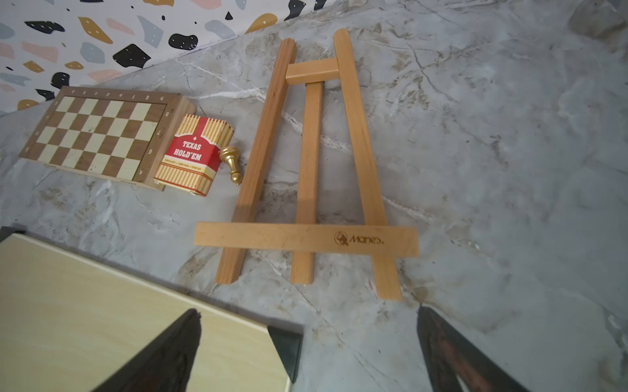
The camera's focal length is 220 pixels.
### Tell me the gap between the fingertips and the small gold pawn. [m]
0.207

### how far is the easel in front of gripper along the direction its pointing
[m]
0.144

